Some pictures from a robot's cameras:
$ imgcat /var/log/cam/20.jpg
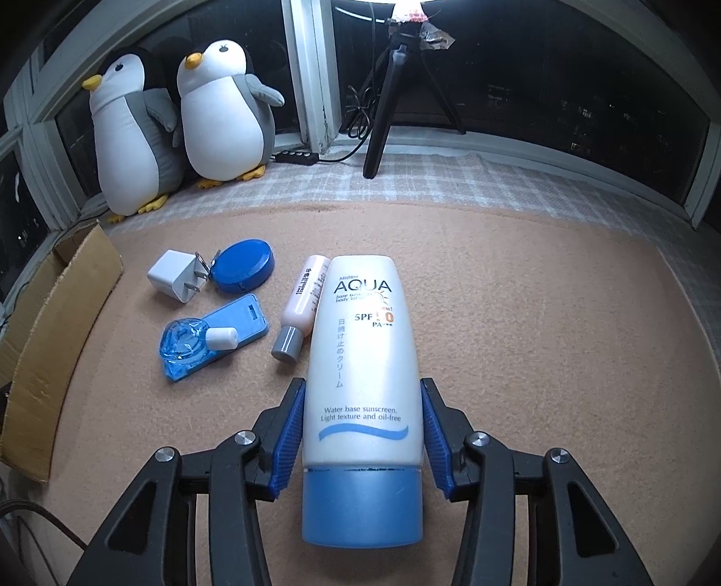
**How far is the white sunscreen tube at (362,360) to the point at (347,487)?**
Roughly 4.7 centimetres in a straight line.

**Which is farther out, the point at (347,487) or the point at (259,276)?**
The point at (259,276).

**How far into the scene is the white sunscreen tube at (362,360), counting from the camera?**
Its depth is about 10.3 centimetres.

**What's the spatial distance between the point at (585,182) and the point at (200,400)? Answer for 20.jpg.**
Straight line: 56.6 centimetres.

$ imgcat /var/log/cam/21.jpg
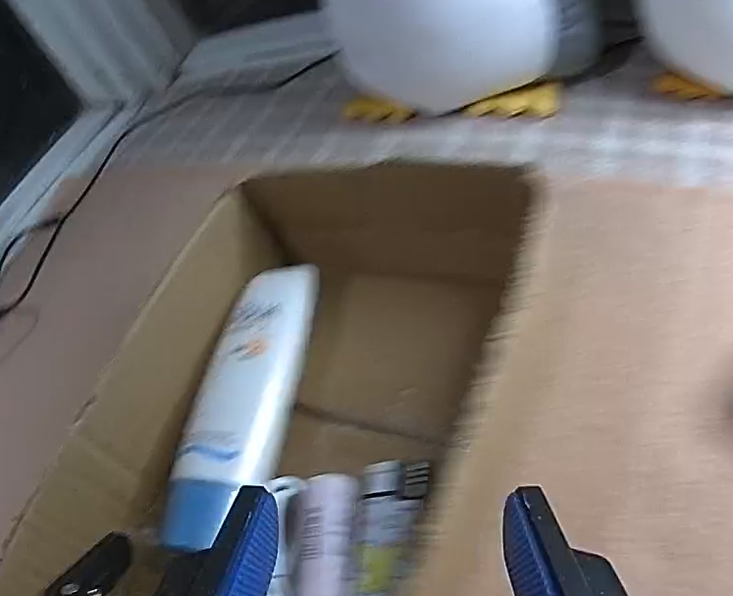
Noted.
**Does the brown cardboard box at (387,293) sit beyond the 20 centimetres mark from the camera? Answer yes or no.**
Yes

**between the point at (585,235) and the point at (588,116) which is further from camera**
The point at (588,116), I'd say.

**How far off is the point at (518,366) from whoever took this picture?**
Approximately 19.0 centimetres.

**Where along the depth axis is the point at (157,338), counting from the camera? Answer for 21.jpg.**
About 27.3 centimetres.

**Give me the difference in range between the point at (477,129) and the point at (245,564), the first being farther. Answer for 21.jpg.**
Depth difference is 27.1 centimetres.

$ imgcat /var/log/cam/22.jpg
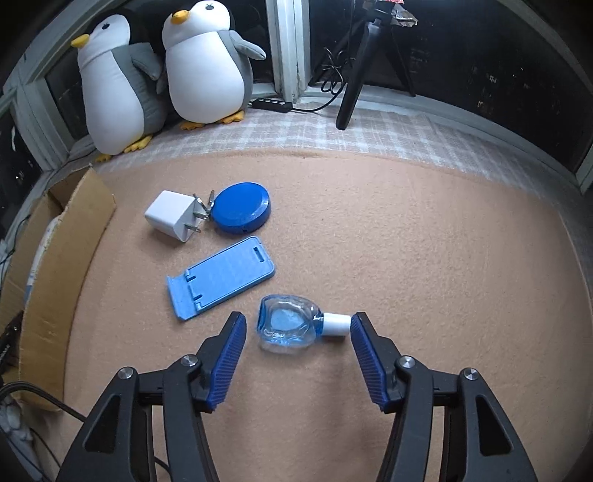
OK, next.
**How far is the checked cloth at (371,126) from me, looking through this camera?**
The depth is 26.7 centimetres.

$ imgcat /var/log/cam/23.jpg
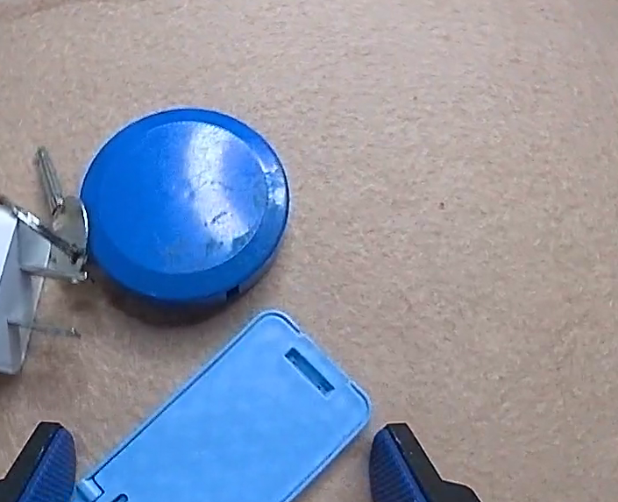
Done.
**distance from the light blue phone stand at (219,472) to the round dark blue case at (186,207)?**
Best guess: 6.1 centimetres.

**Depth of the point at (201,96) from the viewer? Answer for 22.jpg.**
About 23.3 centimetres.

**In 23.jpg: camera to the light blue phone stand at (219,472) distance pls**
Around 11.1 centimetres.

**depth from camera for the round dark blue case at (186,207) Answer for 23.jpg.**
The round dark blue case at (186,207) sits about 12.1 centimetres away.

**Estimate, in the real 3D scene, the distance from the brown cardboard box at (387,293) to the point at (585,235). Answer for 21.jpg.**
That's roughly 10.0 centimetres.

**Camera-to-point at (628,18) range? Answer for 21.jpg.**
Around 38.2 centimetres.

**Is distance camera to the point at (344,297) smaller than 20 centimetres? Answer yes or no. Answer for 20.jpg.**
Yes

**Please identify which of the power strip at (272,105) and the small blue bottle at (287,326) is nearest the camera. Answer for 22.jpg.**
The small blue bottle, it seems.

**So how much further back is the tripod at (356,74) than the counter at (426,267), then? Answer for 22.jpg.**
About 4.8 centimetres.

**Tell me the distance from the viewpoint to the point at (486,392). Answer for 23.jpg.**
Roughly 13.1 centimetres from the viewpoint.

